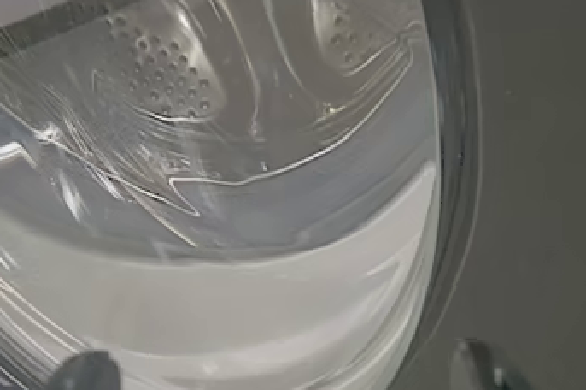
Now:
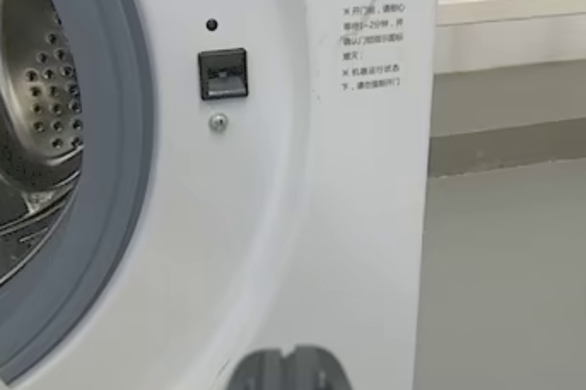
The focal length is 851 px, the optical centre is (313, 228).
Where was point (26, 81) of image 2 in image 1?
out of view
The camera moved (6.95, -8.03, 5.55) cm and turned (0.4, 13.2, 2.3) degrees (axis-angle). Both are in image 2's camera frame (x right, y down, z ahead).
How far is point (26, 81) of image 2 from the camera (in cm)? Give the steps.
Same point in image 1: out of view, so can't triangulate
Depth by eye ≈ 69.2 cm
